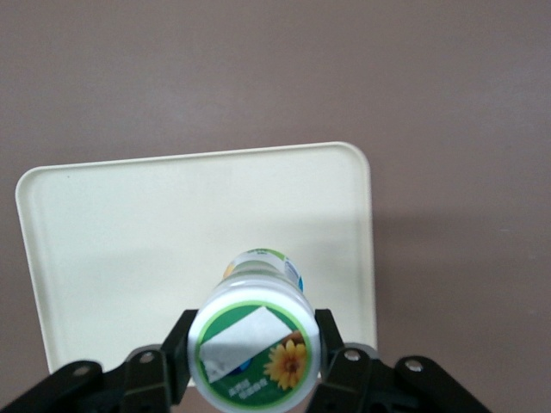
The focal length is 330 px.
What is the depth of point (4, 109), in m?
0.362
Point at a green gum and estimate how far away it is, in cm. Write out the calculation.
Pixel: (256, 356)
Edge pixels: (189, 330), (318, 330)
Apparent span = 318 - 189 = 129 px
Actual span ≈ 5.0 cm
Depth = focal length · actual span / apparent span = 330 · 5.0 / 129 = 12.8 cm
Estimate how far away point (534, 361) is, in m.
0.395
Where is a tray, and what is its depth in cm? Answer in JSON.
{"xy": [156, 233], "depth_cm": 37.7}
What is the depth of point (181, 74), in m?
0.354
